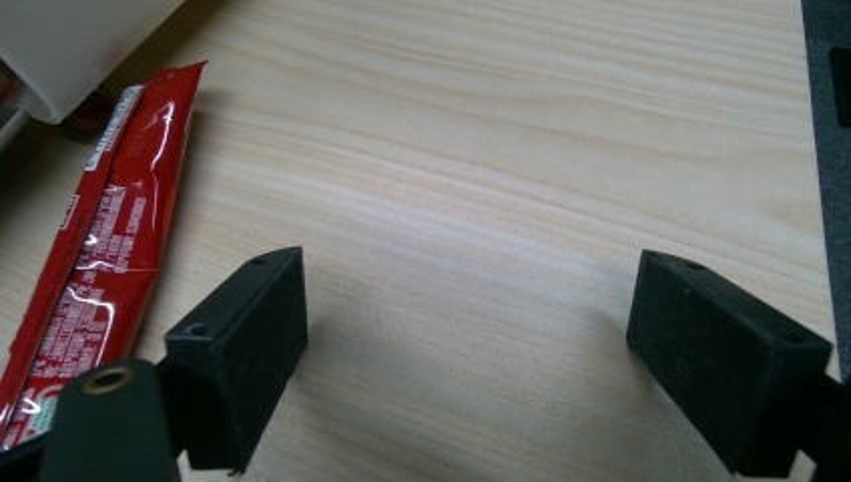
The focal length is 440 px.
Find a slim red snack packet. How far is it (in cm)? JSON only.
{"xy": [79, 328], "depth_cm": 9.2}
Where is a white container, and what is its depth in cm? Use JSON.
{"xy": [67, 39], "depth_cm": 10.5}
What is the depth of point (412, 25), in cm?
15.9
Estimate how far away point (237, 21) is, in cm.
15.9
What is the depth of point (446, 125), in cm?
13.4
